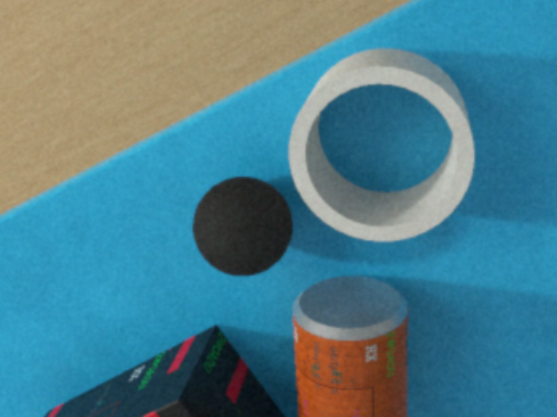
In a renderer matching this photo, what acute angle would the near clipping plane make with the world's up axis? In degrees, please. 64
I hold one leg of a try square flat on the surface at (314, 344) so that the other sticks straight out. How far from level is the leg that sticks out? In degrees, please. 59
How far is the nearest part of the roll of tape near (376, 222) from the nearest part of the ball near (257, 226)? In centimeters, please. 1.8
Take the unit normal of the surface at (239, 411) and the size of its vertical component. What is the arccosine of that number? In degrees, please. 90
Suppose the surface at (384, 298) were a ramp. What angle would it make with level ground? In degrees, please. 90
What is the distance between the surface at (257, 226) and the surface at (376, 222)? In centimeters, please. 6.3
